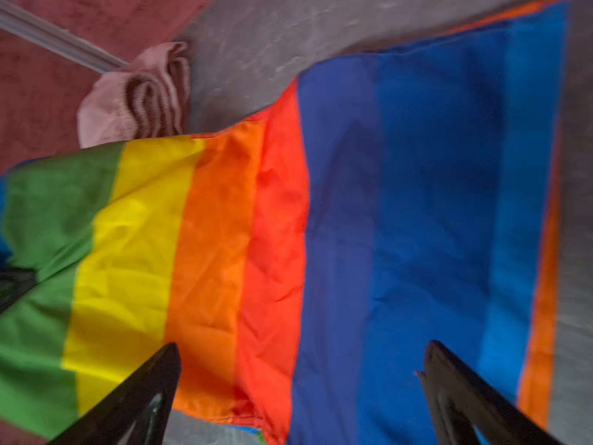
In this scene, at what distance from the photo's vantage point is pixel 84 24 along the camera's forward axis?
1.648ft

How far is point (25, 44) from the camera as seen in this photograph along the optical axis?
50.0 centimetres

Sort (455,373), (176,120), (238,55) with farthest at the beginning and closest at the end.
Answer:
(176,120) → (238,55) → (455,373)

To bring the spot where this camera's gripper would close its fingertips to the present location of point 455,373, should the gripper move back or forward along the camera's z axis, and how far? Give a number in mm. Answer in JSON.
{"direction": "back", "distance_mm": 19}

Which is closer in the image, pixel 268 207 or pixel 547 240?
pixel 547 240

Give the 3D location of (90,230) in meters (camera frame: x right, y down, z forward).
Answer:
(-0.172, 0.006, 0.208)

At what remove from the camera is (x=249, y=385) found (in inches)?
9.56

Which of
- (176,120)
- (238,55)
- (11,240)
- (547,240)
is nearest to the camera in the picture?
(547,240)

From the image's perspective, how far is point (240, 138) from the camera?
245 mm

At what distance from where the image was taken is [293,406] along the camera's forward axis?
220 millimetres

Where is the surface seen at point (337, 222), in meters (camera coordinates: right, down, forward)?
(0.031, 0.000, 0.192)

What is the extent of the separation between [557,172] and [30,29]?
0.837 metres

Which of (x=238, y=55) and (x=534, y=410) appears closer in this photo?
(x=534, y=410)

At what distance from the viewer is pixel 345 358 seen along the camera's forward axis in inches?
7.37

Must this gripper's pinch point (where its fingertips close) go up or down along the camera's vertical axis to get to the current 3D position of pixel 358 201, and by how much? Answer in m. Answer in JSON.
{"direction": "up", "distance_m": 0.063}

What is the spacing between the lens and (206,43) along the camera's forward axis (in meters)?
0.389

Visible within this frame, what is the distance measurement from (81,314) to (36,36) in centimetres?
62.6

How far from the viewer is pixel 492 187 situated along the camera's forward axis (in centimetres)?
14.7

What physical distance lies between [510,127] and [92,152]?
313 mm

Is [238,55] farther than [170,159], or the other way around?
[238,55]

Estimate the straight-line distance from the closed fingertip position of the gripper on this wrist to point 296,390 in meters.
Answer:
0.149

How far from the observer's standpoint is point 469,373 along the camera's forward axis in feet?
0.251

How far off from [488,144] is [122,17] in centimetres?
65.4

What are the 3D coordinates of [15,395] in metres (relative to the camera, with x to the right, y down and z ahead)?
(-0.216, 0.124, 0.195)

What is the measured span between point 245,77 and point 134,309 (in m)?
0.277

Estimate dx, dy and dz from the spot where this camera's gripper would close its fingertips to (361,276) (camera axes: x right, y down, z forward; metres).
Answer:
(0.047, -0.012, 0.086)

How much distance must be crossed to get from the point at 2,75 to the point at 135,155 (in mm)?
535
